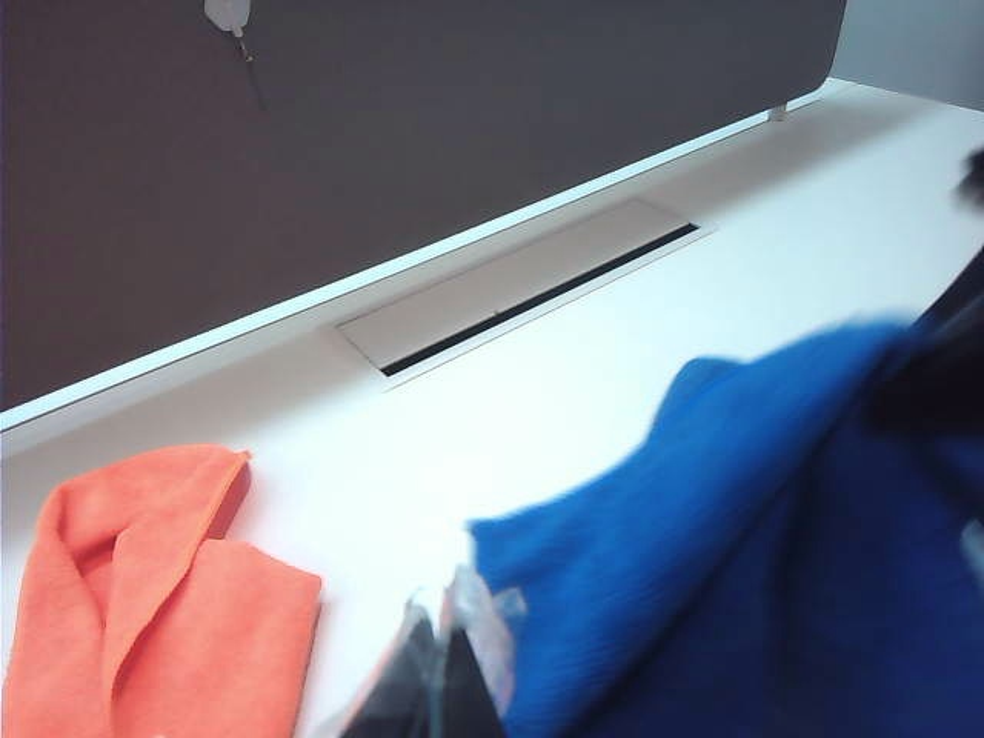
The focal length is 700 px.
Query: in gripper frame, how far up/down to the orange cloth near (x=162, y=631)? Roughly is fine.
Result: Move 22 centimetres down.
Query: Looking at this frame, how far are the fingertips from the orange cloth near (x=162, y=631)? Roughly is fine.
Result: 34 centimetres from the fingertips.
